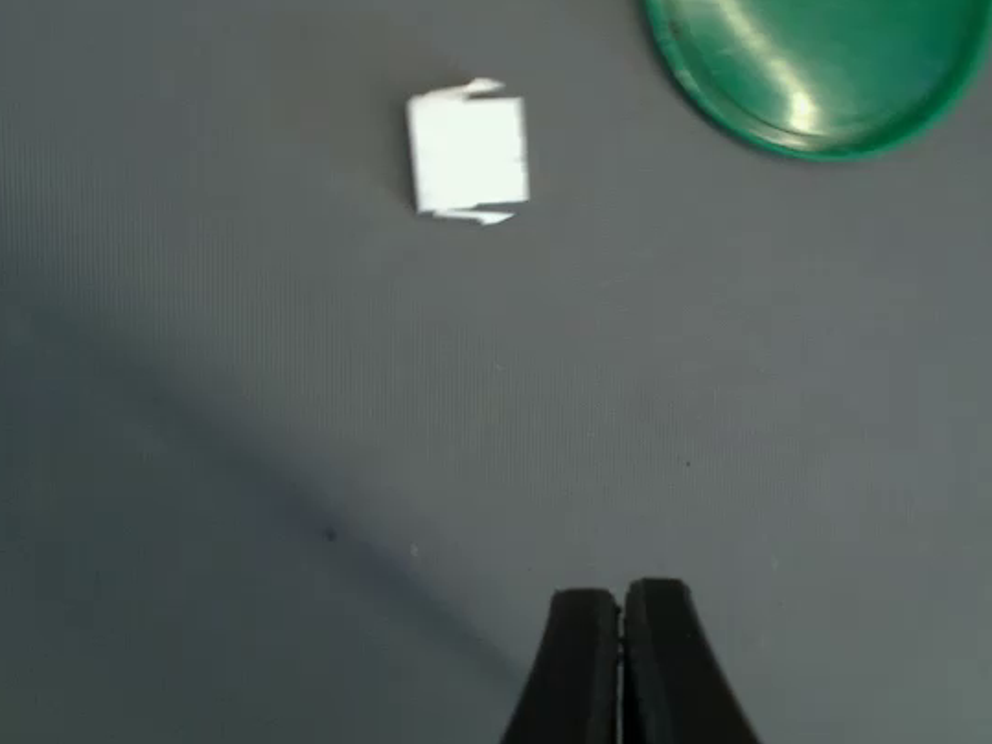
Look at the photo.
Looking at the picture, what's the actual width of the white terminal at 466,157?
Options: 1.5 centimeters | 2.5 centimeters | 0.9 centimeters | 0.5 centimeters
2.5 centimeters
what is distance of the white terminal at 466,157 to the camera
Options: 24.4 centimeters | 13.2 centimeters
24.4 centimeters
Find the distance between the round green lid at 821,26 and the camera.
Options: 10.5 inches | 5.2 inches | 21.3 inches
10.5 inches
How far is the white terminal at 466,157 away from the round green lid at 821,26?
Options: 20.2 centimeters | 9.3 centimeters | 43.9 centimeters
9.3 centimeters
